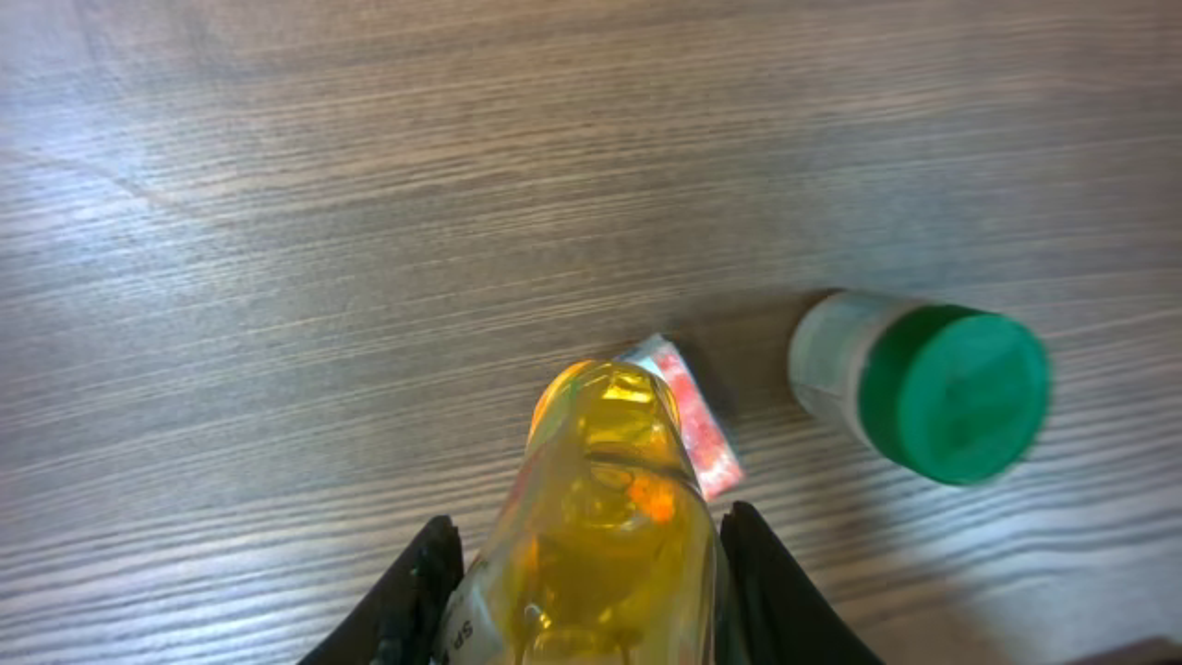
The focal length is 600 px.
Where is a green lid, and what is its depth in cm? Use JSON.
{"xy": [953, 394], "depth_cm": 21.1}
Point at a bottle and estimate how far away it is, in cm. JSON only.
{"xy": [584, 592], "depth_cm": 7.4}
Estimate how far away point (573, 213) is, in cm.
26.4
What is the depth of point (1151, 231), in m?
0.316
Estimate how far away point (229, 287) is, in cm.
24.6
